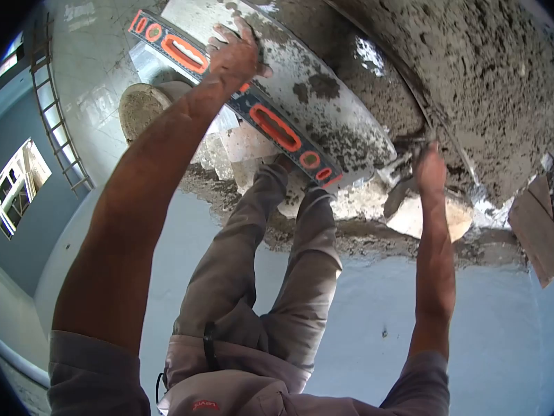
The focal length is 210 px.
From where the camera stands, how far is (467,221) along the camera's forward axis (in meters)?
0.528

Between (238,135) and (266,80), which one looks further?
(238,135)

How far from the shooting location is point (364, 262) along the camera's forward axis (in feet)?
2.543

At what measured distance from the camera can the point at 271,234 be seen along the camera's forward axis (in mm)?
1024

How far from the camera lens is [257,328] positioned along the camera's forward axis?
1.343ft

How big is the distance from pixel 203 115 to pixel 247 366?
1.511 ft

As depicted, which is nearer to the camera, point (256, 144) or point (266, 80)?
point (266, 80)

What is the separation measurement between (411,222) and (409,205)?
0.258ft

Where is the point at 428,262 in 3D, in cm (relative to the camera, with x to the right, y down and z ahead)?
(25.9, 9.1, 28.9)

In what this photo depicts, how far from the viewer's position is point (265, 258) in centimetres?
91.7

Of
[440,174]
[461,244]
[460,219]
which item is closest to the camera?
[440,174]

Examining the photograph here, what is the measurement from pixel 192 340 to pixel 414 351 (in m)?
0.411

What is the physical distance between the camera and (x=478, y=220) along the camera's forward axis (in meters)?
0.655

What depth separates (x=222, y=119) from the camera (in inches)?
23.97

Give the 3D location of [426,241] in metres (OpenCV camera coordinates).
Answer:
(0.269, 0.058, 0.313)

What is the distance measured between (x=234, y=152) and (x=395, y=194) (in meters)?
0.571

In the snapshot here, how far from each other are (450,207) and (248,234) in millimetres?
625

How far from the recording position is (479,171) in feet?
1.022

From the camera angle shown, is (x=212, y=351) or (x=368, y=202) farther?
(x=368, y=202)

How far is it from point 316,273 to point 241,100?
1.397 ft

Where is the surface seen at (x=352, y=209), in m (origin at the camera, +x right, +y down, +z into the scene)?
(0.342, 0.008, 0.932)

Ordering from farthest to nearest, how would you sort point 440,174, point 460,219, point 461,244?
point 461,244, point 460,219, point 440,174

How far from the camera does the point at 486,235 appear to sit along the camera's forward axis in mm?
635
